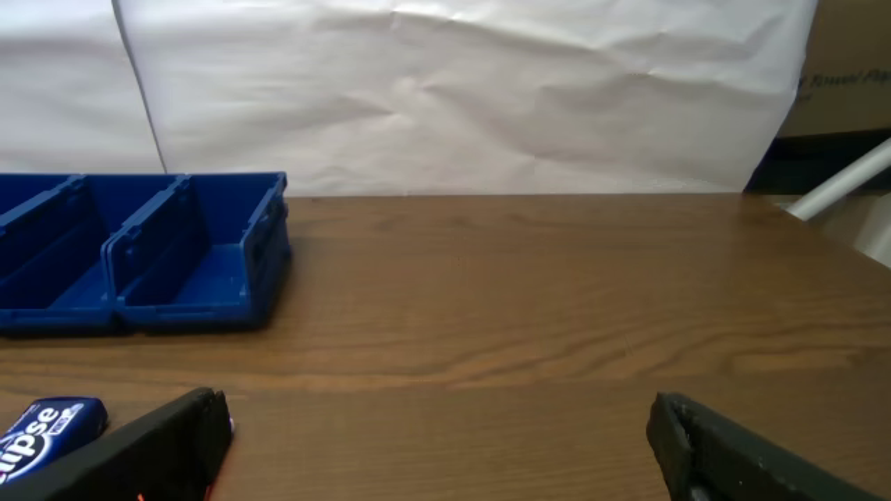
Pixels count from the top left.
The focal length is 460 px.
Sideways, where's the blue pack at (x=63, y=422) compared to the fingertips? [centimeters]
22.2 cm to the left.

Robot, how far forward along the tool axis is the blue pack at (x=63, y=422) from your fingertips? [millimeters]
107 mm.

